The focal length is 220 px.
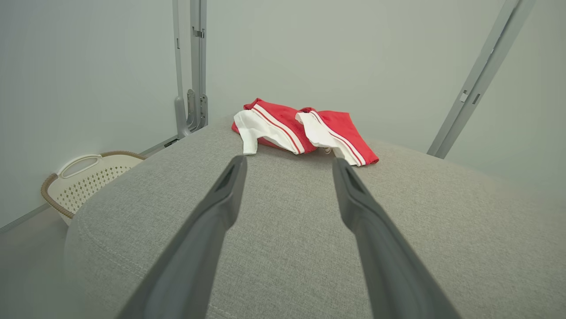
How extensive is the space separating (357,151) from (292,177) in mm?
135

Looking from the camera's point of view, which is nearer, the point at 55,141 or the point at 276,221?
the point at 276,221

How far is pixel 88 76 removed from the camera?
0.504m

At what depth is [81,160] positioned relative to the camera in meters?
0.556

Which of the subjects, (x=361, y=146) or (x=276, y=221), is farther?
(x=361, y=146)

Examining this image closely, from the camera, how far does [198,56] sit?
0.736 m

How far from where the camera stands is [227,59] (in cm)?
72.2

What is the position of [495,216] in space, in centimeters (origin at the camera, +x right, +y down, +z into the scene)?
(31.4, 7.0, 30.6)

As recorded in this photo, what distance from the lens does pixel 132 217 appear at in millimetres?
209

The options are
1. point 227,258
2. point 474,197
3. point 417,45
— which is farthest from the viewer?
point 417,45

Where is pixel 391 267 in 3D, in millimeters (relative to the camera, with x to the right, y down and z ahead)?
(32, 30, 64)

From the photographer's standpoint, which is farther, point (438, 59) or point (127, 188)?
point (438, 59)

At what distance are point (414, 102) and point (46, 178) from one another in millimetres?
1054

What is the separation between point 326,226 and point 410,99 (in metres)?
0.645

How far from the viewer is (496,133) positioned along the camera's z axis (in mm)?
687

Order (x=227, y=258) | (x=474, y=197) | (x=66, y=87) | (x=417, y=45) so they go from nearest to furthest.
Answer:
(x=227, y=258)
(x=474, y=197)
(x=66, y=87)
(x=417, y=45)

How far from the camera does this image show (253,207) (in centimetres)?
25.0

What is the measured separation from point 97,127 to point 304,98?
2.045ft

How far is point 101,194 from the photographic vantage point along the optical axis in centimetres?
22.5

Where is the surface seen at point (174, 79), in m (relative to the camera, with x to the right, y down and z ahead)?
(-0.384, -0.312, 0.743)

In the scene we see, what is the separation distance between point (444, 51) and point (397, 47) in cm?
13.3

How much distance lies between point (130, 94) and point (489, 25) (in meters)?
1.036

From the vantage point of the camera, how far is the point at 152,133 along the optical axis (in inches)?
29.22
